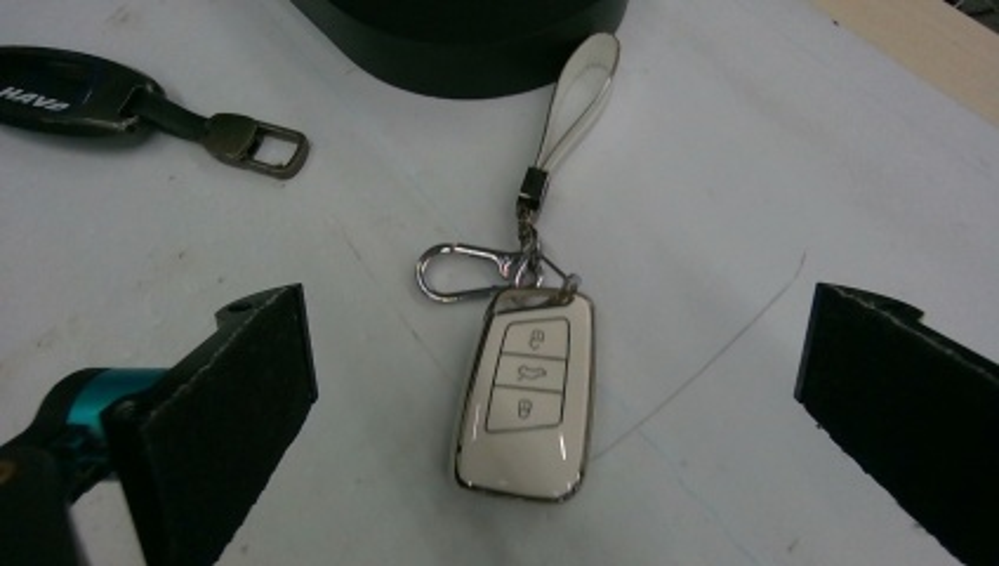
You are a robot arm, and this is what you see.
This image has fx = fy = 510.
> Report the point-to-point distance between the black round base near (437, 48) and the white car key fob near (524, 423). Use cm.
14.3
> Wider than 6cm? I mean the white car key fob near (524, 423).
no
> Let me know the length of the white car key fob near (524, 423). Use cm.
6.5
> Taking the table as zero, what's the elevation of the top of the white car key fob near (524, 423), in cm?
1.7
